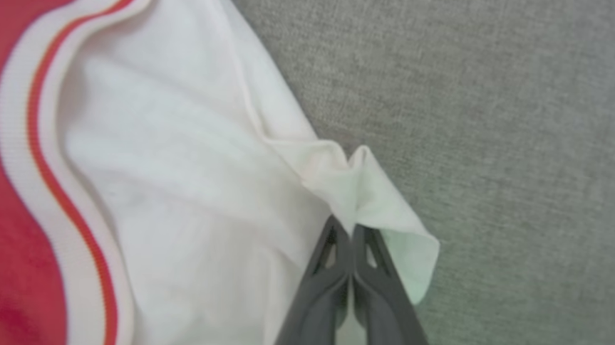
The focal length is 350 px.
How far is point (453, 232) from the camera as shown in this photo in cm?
10.8

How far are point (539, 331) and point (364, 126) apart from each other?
0.09m

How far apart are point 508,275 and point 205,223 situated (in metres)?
0.10

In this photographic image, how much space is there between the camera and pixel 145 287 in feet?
0.36

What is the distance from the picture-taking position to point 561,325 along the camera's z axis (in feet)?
0.35

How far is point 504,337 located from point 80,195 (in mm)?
144

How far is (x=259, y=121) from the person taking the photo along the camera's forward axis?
0.354 feet

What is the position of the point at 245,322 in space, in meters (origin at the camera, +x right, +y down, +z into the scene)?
(-0.020, 0.048, 0.110)

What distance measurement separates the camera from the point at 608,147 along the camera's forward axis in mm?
109

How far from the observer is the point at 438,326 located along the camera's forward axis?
107 mm

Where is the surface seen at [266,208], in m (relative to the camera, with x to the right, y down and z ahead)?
(-0.013, 0.011, 0.110)

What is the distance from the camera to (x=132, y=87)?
0.11 metres

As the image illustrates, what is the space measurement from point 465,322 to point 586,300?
46 mm

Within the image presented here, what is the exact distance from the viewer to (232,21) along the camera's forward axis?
10.9 centimetres

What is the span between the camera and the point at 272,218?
0.11m

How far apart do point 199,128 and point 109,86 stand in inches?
1.13

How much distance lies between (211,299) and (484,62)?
0.12 metres

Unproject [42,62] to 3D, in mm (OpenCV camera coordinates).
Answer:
(-76, -32, 109)
